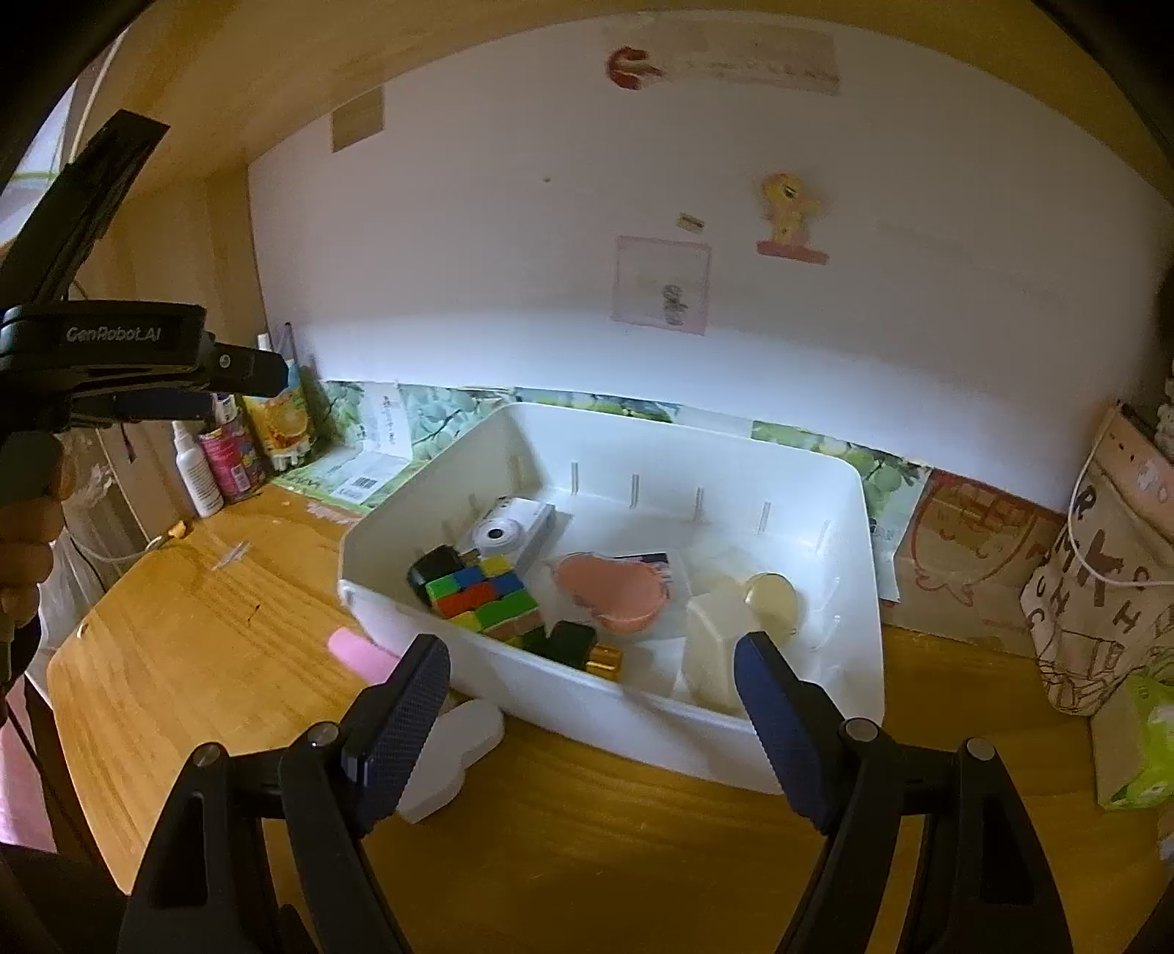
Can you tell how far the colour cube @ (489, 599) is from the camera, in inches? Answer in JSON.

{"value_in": 10.1}

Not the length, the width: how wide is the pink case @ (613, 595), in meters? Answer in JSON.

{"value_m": 0.063}

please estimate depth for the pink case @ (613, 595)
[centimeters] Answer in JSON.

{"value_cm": 26.8}

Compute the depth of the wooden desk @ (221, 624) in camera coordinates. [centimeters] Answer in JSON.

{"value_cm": 29.4}

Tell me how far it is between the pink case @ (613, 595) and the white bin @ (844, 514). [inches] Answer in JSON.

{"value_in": 7.3}

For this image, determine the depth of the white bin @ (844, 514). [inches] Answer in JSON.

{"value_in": 11.9}

